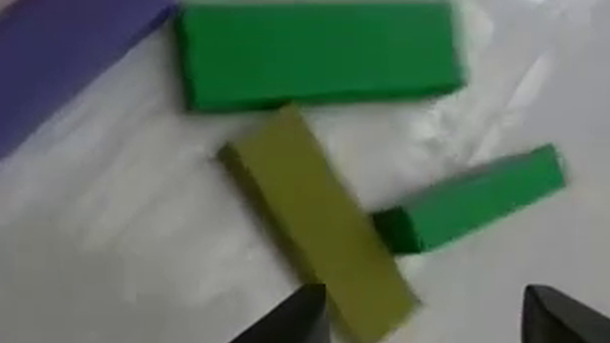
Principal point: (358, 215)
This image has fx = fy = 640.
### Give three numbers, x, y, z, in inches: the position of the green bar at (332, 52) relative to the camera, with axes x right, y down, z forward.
[-0.3, -1.9, 7.5]

